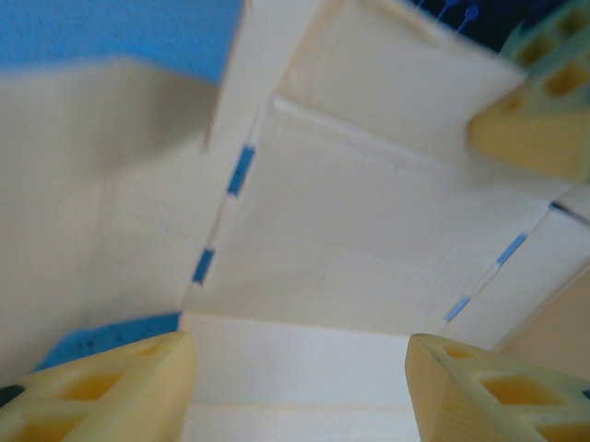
Query: For this image, determine the depth of the spot at [469, 132]. I need it in inches. Reply in plain English.
Result: Roughly 5.0 in from the viewpoint.
Query: what depth is the spot at [169, 350] at
I need it in inches. Reply in plain English.
Result: Depth: 3.1 in.
Query: Checking: how far is the spot at [318, 412] from my camera right now? I need it in inches. Reply in plain English.
Result: 6.8 in or so.
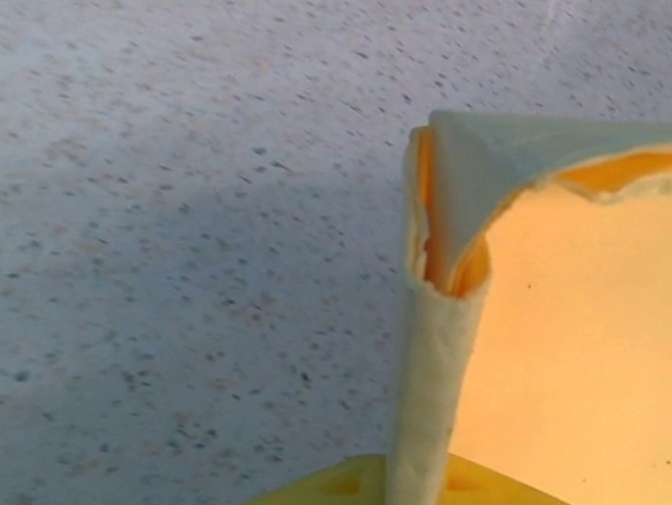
Query: For this image, determine the depth of the spot at [481, 51]. I need it in inches. Reply in plain English.
Result: Roughly 11.7 in from the viewpoint.
Query: what depth is the spot at [123, 135] at
I need it in inches. Reply in plain English.
Result: Depth: 9.2 in.
Query: Checking: how far is the spot at [438, 464] from my camera right now? I need it in inches. Reply in plain English.
Result: 2.3 in or so.
